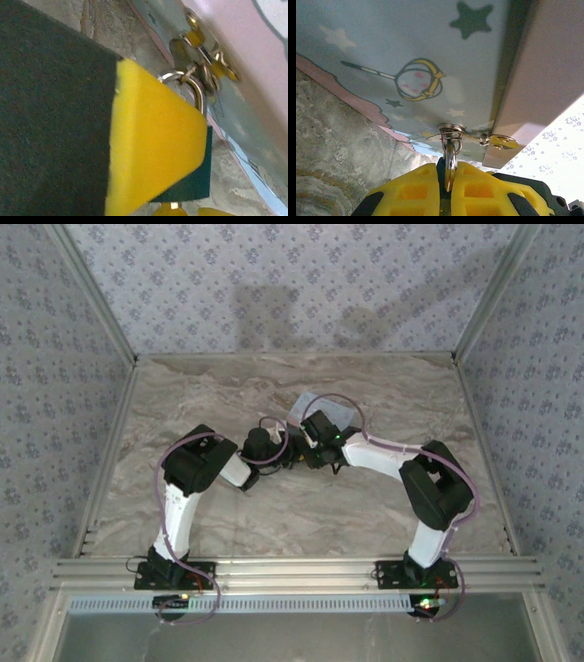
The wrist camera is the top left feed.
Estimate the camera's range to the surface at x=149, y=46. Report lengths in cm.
The depth is 13.0 centimeters.
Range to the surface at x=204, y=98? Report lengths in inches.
3.6 inches from the camera.
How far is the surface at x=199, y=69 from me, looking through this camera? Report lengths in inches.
The depth is 3.5 inches.
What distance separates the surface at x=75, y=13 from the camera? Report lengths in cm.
I'd estimate 13.1 centimeters.
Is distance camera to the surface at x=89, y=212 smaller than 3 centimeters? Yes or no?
no
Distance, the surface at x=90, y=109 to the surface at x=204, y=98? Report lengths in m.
That's roughly 0.050 meters.
